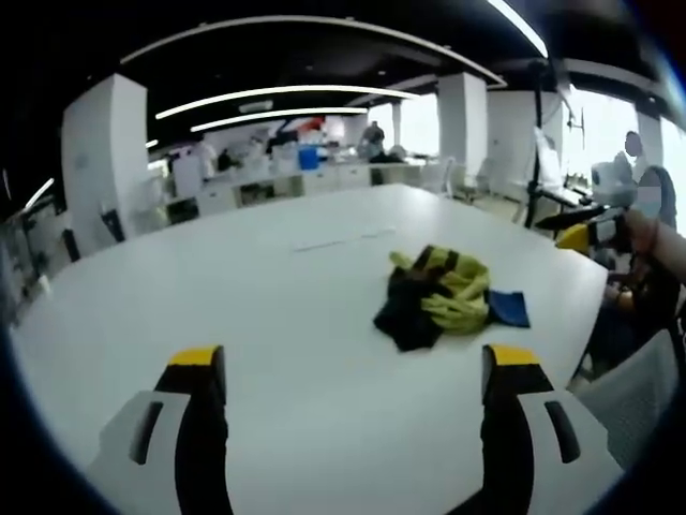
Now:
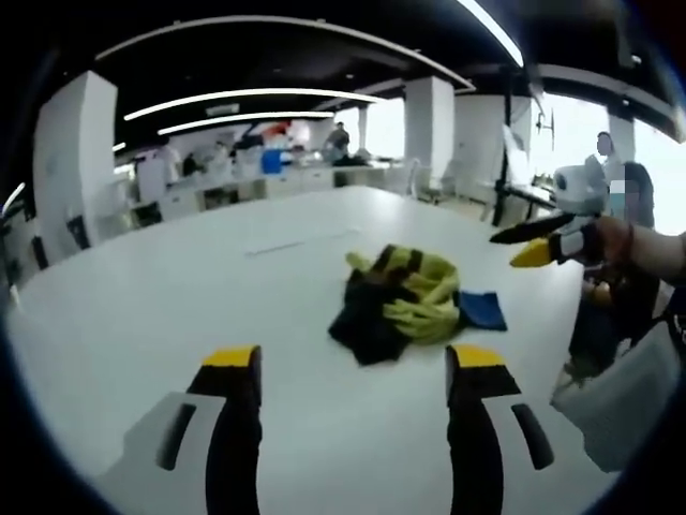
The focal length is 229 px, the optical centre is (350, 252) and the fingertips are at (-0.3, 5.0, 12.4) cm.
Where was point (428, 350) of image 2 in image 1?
[460, 340]
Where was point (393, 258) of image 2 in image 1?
[432, 257]
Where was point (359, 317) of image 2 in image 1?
[401, 310]
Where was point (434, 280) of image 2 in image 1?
[468, 279]
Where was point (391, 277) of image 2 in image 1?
[431, 274]
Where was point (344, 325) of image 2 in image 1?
[387, 317]
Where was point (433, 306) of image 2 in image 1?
[466, 302]
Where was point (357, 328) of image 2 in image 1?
[398, 320]
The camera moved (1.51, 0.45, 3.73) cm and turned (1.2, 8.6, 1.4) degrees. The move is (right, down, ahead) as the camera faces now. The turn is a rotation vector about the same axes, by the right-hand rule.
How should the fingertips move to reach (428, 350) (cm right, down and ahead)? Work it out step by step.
Same point in image 1: (460, 340)
Lens distortion: too large to triangulate
Depth ≈ 25.4 cm
Right of the camera ≈ 9.6 cm
Down from the camera ≈ 12.1 cm
From the fingertips = (right, down, depth) - fingertips = (9.6, 12.1, 25.4) - (-0.3, 5.0, 12.4) = (9.9, 7.1, 13.0) cm
Between the fingers? no
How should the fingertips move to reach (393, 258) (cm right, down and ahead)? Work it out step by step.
Same point in image 1: (432, 257)
Lens distortion: small
With the camera's turn undone = (432, 257) rotated by (-1.2, -8.6, -1.4) degrees = (395, 260)
Shift in x = 395 - 393 = 2 px, too small to triangulate
Depth ≈ 33.8 cm
Right of the camera = (x - centre x) · depth / focal length = (393 - 350) · 33.8 / 229 = 6.3 cm
Down from the camera = (y - centre y) · depth / focal length = (258 - 252) · 33.8 / 229 = 0.9 cm
From the fingertips = (right, down, depth) - fingertips = (6.3, 0.9, 33.8) - (-0.3, 5.0, 12.4) = (6.6, -4.1, 21.4) cm
Between the fingers? no
